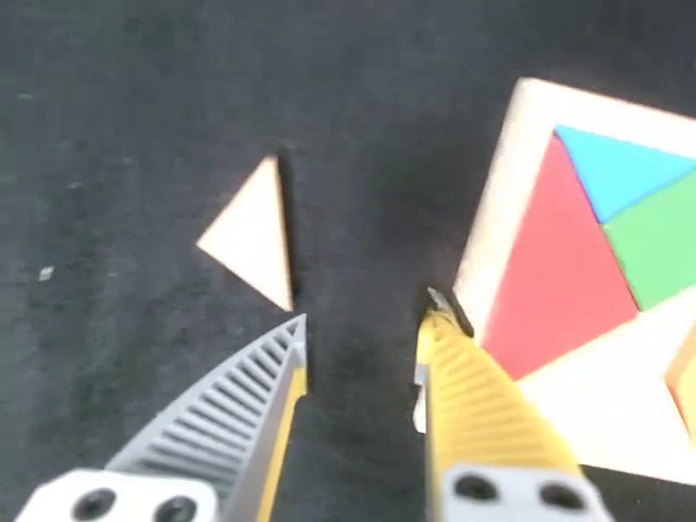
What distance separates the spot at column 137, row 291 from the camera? 15.4 centimetres.
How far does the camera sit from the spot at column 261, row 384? 10.2 centimetres.
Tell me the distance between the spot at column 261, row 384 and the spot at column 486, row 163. 9.4 centimetres.
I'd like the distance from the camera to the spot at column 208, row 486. 7.2 centimetres.
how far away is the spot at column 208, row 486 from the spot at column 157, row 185 9.5 centimetres.
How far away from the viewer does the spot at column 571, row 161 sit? 14.7 centimetres.
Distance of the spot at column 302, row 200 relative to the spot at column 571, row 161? 8.1 centimetres.
